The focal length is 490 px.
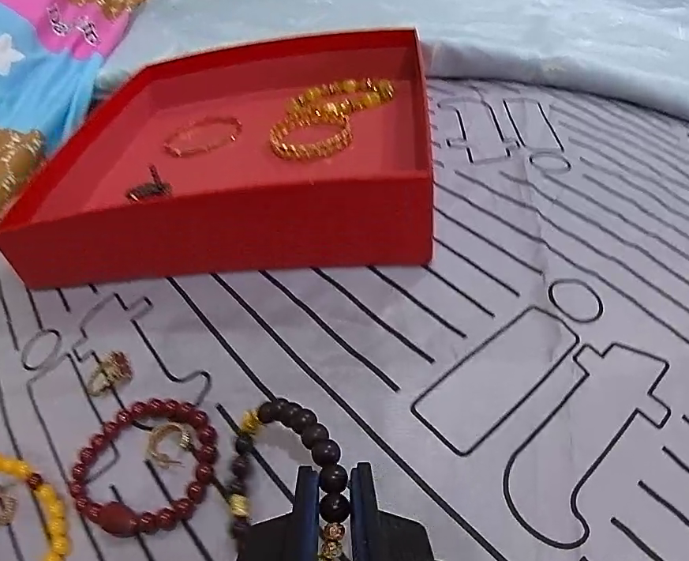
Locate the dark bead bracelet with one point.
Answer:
(290, 435)

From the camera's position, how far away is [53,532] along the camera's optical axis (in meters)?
0.149

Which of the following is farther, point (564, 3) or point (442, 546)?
point (564, 3)

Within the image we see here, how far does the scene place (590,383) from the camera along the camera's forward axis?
0.563 feet

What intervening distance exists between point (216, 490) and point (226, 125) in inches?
11.34

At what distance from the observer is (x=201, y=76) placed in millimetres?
395

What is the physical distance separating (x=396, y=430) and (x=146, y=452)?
3.89 inches

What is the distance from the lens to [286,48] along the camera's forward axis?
376 mm

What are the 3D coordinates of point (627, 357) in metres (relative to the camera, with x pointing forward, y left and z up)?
(0.177, -0.117, -0.028)

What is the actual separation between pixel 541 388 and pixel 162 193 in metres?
0.239

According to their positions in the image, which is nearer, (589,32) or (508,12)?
(589,32)

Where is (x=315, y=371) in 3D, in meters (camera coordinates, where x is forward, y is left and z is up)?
(0.191, 0.012, -0.036)

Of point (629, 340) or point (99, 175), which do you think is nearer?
point (629, 340)

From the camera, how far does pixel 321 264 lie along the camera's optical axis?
0.750ft

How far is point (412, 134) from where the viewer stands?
0.317 m

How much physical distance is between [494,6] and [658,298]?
15.45 inches

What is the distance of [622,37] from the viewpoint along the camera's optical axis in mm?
391

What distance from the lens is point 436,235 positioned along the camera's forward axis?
241 mm
